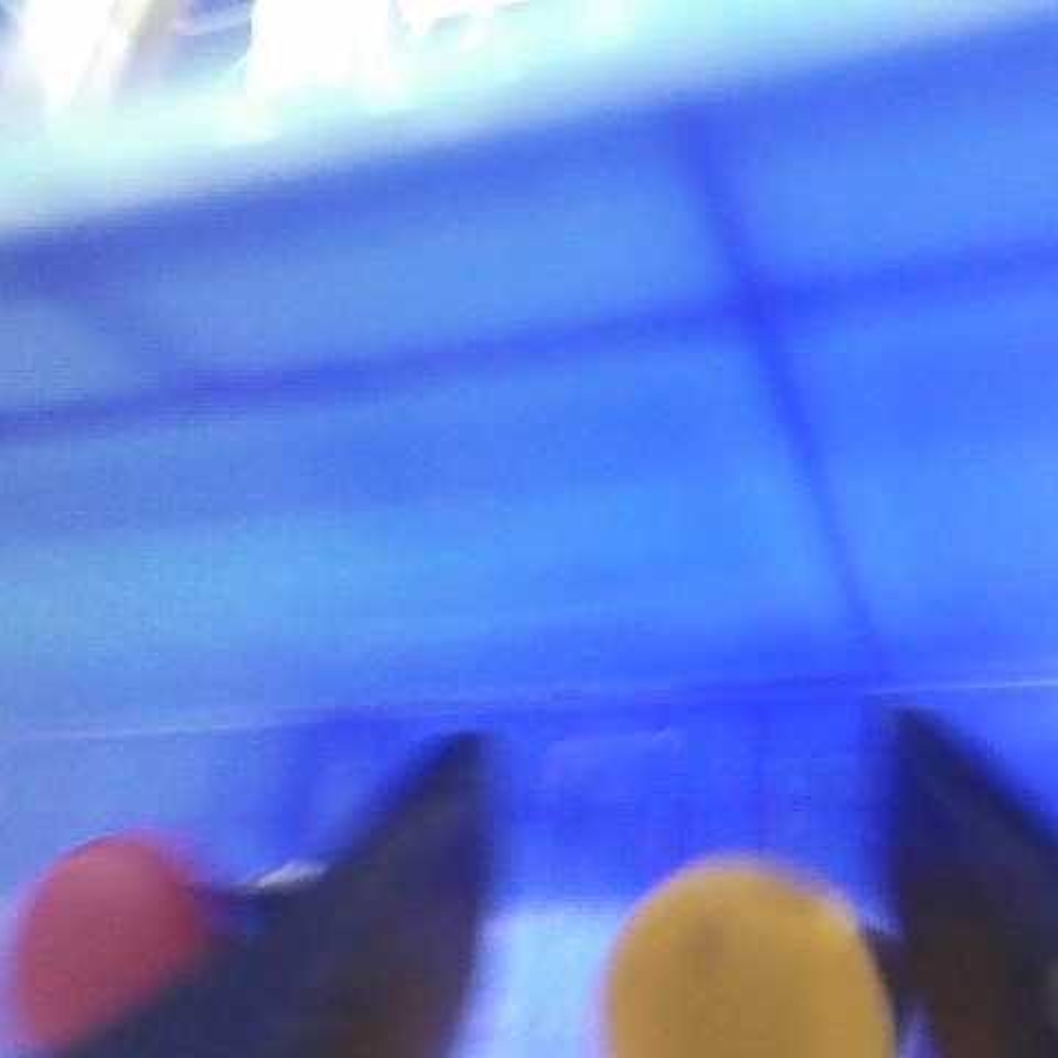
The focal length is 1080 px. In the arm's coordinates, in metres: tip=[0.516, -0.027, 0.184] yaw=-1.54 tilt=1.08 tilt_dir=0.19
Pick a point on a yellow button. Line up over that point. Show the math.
Yellow button: pixel (746, 970)
Going straight down, the gripper lands at: (746, 884)
Error right in the picture: about 0.000 m
Error up in the picture: about -0.010 m
Picture right, in the arm's axes = (cos(yaw), sin(yaw)) = (cos(-1.54), sin(-1.54)) = (0.031, -1.000)
Picture up, in the arm's axes = (-sin(yaw), cos(yaw)) = (1.000, 0.031)
Move = error right * picture right + error up * picture up = 0.000 * (0.031, -1.000) + (-0.010) * (1.000, 0.031) = (-0.010, 0.000) m
New position = tip + move = (0.516, -0.027) + (-0.010, 0.000) = (0.506, -0.027) m
Length of the move = sqrt((-0.010)^2 + 0.000^2) = 0.010 m
Lined up to begin with (within 0.02 m)? 0.010 < 0.02, so yes
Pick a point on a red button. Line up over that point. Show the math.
Red button: pixel (95, 940)
Going straight down, the gripper lands at: (746, 884)
Error right in the picture: about -0.094 m
Error up in the picture: about 0.004 m
Picture right, in the arm's axes = (cos(yaw), sin(yaw)) = (cos(-1.54), sin(-1.54)) = (0.031, -1.000)
Picture up, in the arm's axes = (-sin(yaw), cos(yaw)) = (1.000, 0.031)
Move = error right * picture right + error up * picture up = -0.094 * (0.031, -1.000) + 0.004 * (1.000, 0.031) = (0.001, 0.094) m
New position = tip + move = (0.516, -0.027) + (0.001, 0.094) = (0.517, 0.067) m
Length of the move = sqrt(0.001^2 + 0.094^2) = 0.094 m
Lined up to begin with (within 0.02 m)? 0.094 >= 0.02, so no
